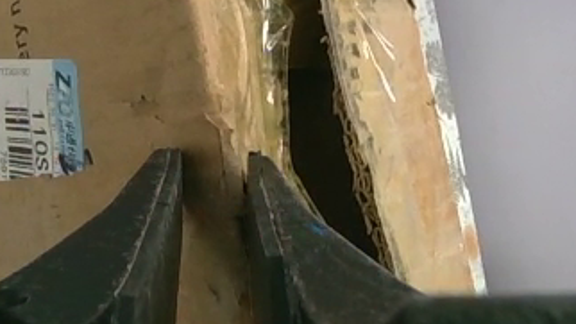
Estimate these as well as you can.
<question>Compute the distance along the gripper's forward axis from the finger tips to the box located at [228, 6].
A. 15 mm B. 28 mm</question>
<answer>B</answer>
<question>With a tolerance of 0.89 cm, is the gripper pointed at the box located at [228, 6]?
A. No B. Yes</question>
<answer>A</answer>
